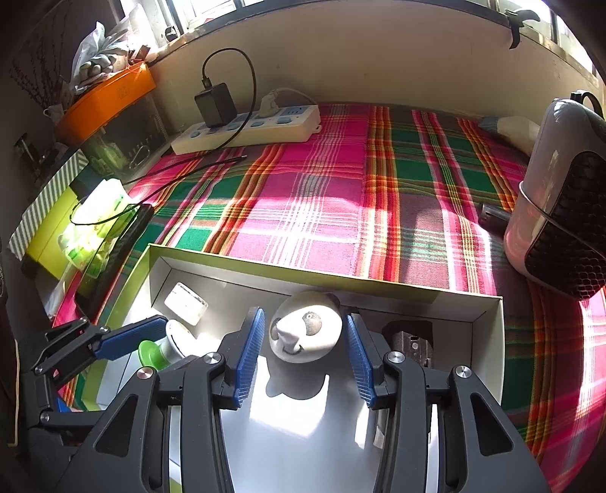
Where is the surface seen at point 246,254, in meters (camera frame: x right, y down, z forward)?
(-0.043, 0.000, 0.179)

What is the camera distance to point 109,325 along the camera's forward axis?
12.5 cm

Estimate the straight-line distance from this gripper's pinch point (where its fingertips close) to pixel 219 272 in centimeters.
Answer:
6.8

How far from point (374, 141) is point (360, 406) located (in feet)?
0.87

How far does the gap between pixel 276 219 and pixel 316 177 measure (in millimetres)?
62

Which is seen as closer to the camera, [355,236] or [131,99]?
[355,236]

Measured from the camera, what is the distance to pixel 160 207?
25.6cm

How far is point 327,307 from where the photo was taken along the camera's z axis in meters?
0.12

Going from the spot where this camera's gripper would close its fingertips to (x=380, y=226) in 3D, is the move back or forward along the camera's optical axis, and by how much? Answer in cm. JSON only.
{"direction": "forward", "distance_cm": 4.2}

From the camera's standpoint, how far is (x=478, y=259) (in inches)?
5.38

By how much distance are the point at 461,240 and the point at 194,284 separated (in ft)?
0.69

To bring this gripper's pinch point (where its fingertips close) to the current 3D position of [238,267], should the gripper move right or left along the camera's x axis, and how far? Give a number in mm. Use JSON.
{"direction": "left", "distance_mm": 40}

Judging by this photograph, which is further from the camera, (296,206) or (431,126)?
(431,126)

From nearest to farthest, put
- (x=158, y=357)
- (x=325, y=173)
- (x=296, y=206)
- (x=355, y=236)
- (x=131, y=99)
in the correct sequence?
(x=158, y=357) → (x=355, y=236) → (x=296, y=206) → (x=325, y=173) → (x=131, y=99)

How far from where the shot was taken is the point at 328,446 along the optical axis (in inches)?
3.66

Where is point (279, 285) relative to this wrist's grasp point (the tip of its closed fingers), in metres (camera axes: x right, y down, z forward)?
(-0.014, -0.018, 0.011)

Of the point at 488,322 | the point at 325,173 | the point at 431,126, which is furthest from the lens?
the point at 431,126

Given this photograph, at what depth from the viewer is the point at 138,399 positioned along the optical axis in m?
0.05

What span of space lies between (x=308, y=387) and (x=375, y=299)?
62mm

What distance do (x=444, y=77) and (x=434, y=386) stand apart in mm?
402

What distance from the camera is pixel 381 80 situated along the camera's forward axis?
0.28 meters

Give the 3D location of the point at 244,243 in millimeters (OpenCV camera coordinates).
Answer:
(-46, -9, 186)

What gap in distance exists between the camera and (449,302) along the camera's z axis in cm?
10.0

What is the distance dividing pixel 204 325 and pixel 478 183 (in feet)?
0.92

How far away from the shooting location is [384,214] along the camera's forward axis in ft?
0.58

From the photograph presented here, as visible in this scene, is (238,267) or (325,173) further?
(325,173)

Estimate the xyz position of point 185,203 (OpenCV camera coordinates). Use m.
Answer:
(-0.137, -0.060, 0.246)
